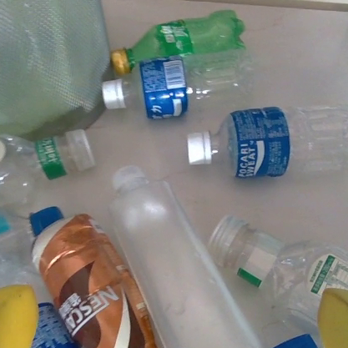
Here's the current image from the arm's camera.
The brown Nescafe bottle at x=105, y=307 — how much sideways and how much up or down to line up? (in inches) left 1.9 inches; down 3.8 inches
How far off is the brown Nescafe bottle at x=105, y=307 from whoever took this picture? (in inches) roughly 8.5 inches
